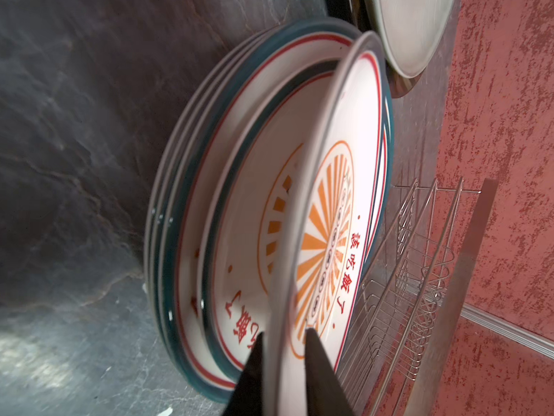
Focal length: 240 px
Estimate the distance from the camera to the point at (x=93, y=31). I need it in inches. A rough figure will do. 3
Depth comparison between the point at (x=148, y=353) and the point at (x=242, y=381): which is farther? point at (x=148, y=353)
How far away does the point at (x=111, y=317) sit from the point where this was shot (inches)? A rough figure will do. 4
